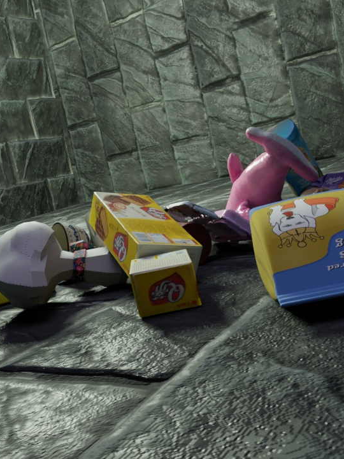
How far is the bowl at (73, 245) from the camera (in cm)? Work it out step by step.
Endpoints: (59, 222), (83, 280)
Real size ≈ 12.2 cm
Size in pixels = sqrt((83 - 59)^2 + (280 - 222)^2) = 63 px
Focal length ≈ 580 px
Distance from the camera = focal length * real size / size in pixels = 580 * 12.2 / 63 = 112.3 cm
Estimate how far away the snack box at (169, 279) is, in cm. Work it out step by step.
Endpoints: (132, 289), (196, 276)
Real size ≈ 8.8 cm
Size in pixels = sqrt((196 - 132)^2 + (289 - 276)^2) = 65 px
Distance from the camera = focal length * real size / size in pixels = 580 * 8.8 / 65 = 78.5 cm
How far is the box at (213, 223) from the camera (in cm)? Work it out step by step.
Endpoints: (164, 210), (249, 228)
Real size ≈ 16.3 cm
Size in pixels = sqrt((249 - 164)^2 + (228 - 210)^2) = 87 px
Distance from the camera = focal length * real size / size in pixels = 580 * 16.3 / 87 = 108.7 cm
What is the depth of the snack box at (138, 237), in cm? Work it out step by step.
Endpoints: (94, 192), (197, 269)
Real size ≈ 21.0 cm
Size in pixels = sqrt((197 - 94)^2 + (269 - 192)^2) = 129 px
Distance from the camera = focal length * real size / size in pixels = 580 * 21.0 / 129 = 94.4 cm
